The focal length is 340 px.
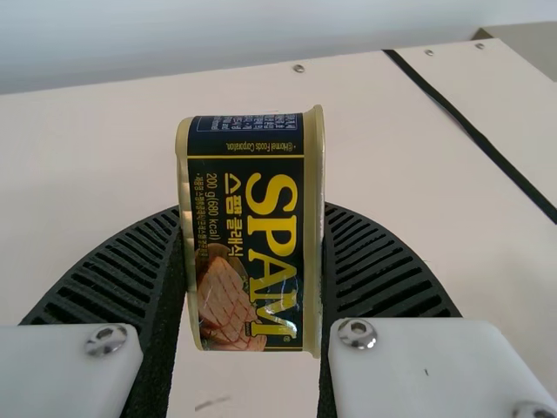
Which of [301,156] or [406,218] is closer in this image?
[301,156]

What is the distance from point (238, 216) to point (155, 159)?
225 mm

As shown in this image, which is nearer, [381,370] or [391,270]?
[381,370]

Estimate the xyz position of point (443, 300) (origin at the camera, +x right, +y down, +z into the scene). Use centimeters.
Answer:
(4.0, 2.3, 8.1)

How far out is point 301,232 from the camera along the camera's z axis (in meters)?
0.110

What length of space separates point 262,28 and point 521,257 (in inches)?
15.80

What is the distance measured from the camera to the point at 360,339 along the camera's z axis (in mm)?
65

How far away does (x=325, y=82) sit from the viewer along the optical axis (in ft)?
1.407

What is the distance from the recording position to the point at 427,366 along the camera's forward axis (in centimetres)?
6.0

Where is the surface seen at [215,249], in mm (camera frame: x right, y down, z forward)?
(-21, 15, 112)

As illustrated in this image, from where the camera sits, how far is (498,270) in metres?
0.322

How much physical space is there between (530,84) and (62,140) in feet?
2.205

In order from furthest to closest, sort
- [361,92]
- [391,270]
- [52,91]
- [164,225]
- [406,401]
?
1. [361,92]
2. [52,91]
3. [164,225]
4. [391,270]
5. [406,401]

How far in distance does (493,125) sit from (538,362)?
30.9cm

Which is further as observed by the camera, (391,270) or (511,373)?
(391,270)

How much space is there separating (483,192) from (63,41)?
476mm

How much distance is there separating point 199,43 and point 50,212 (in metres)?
0.269

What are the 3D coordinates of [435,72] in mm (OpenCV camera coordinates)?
(235, -196, 504)

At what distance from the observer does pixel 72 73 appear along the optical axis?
369 mm

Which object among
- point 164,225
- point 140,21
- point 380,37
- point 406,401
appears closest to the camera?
point 406,401

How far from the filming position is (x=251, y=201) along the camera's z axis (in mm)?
108

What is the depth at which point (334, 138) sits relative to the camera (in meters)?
0.374

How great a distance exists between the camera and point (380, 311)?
0.081 meters
